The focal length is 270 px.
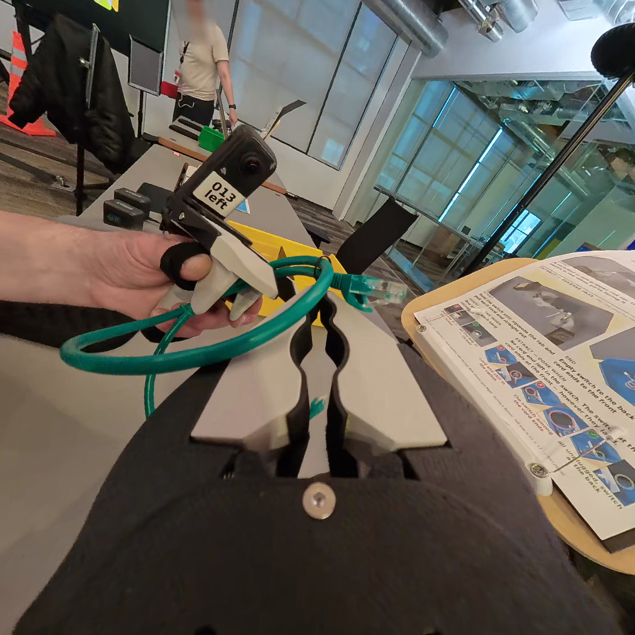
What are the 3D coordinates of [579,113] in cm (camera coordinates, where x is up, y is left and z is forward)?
(234.8, -301.9, 306.9)

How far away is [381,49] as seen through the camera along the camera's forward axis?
163.13 inches

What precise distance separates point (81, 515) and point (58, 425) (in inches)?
3.63

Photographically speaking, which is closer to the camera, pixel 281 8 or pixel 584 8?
pixel 584 8

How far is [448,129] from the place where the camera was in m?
4.943

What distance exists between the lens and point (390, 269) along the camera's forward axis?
4.100 m

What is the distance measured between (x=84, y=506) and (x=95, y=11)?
151.08 inches

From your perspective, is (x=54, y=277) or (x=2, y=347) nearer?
(x=54, y=277)

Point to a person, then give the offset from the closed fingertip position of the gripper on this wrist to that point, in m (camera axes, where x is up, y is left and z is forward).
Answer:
(202, 68), offset (2.310, 1.073, 2.339)

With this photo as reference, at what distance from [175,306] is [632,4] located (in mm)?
3657

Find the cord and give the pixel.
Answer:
[192,354]

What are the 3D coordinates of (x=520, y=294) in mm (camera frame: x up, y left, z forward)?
(33, -288, 378)

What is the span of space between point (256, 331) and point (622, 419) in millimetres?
362

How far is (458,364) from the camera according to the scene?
334 mm

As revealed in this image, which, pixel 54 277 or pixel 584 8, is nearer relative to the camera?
pixel 54 277

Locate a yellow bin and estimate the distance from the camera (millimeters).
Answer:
(275,245), 654 millimeters

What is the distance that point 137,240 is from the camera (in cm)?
20.5

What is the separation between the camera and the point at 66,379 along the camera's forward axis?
0.976 ft

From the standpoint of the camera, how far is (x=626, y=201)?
3.880m

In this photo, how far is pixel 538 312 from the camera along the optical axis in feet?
1.154
